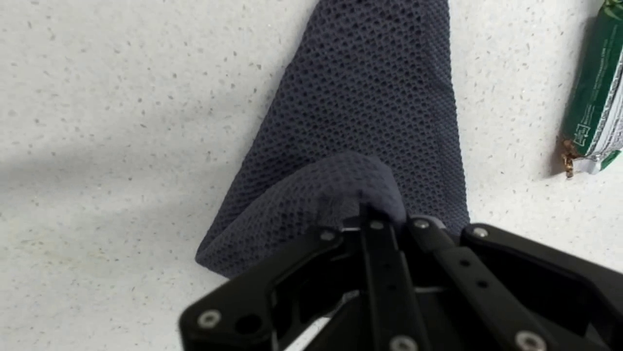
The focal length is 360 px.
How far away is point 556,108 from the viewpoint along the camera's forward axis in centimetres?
25.8

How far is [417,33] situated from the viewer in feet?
0.708

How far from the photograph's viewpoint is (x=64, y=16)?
0.193m

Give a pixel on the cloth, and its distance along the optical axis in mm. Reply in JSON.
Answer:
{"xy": [370, 87], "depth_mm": 224}

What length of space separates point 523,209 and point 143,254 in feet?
0.984

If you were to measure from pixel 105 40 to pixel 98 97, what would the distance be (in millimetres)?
34

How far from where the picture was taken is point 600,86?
0.758ft

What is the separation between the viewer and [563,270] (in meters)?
0.101

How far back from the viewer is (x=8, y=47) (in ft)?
0.642

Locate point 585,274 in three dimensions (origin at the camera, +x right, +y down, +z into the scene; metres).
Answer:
(0.074, 0.028, 0.098)

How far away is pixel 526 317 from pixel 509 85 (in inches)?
8.31

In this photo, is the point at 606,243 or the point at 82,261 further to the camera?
the point at 606,243

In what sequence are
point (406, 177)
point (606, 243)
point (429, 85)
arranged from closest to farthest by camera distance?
point (429, 85)
point (406, 177)
point (606, 243)

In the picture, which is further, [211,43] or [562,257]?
[211,43]

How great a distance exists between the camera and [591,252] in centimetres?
32.2

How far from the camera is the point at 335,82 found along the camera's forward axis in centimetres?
21.8

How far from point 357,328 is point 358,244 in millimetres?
39

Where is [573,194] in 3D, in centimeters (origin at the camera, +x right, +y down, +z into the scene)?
(21.2, 1.9, 29.2)
